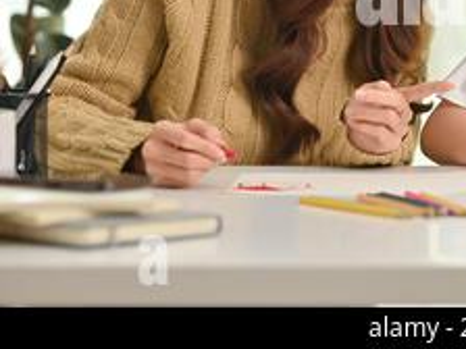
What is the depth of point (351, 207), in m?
2.40
